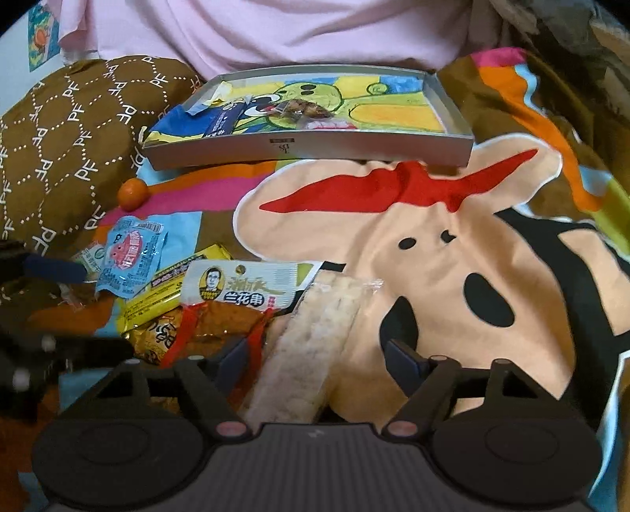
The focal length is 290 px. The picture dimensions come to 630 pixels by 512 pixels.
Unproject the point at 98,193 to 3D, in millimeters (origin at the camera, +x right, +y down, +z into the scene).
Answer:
(-252, -93, 256)

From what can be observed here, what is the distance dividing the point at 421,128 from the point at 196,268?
0.289m

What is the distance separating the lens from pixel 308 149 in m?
0.259

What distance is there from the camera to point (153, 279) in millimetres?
215

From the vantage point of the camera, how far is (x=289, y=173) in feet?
0.868

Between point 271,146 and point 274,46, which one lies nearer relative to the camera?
point 271,146

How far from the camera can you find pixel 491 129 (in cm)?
24.9

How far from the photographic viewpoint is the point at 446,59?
37.7cm

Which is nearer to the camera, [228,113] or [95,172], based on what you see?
[95,172]

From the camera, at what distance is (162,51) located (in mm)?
368

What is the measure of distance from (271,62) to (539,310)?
0.512 metres

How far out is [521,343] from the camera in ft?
0.425

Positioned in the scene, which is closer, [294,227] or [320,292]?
[320,292]

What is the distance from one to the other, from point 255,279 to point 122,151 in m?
0.269

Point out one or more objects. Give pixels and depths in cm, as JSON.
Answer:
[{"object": "shallow grey tray", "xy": [307, 149], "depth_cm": 25.9}, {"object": "cartoon-printed blanket", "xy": [452, 252], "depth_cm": 19.3}, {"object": "navy packet", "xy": [224, 117], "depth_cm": 32.3}, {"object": "crinkly yellow wrapper", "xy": [165, 291], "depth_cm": 19.8}, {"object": "glossy blue packet", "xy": [131, 256], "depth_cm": 21.8}, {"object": "round orange fruit", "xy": [133, 193], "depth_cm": 25.0}]

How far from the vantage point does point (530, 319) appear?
0.451 ft

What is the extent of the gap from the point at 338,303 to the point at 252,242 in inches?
4.31

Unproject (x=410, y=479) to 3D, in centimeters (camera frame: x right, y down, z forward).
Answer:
(1.6, 3.6, 4.0)
